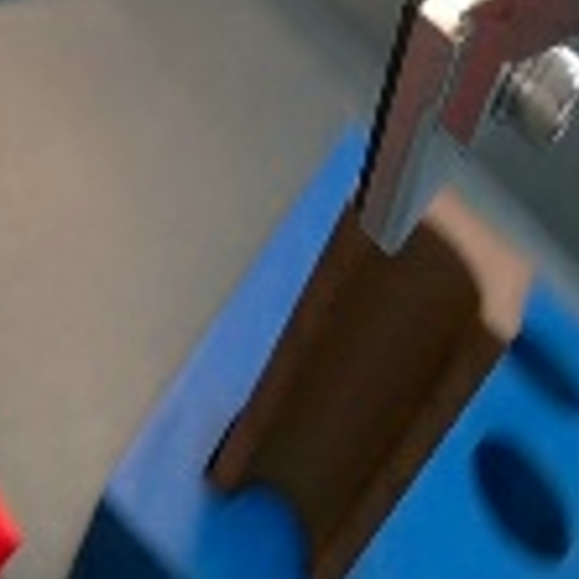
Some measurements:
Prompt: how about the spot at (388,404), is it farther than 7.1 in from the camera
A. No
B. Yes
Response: B

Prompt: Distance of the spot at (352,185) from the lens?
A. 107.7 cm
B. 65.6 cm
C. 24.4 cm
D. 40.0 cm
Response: D

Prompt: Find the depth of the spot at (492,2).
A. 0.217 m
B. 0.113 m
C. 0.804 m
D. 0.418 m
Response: B

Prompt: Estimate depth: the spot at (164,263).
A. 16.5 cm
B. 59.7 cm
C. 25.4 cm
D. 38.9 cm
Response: D

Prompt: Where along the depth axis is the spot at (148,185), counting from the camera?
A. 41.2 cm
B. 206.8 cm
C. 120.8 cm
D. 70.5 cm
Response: A

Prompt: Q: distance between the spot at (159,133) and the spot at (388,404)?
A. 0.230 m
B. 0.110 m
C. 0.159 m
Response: A

